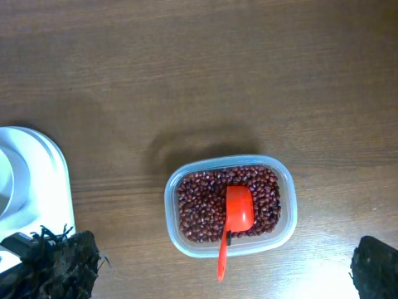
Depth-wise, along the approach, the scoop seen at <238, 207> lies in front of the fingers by 7.8 in.
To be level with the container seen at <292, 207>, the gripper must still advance 8.0 in.
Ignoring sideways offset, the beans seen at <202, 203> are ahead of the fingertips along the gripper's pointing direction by 8.7 in.
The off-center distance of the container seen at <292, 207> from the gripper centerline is 3.0 in to the right.
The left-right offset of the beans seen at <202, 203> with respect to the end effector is 1.4 in to the left.
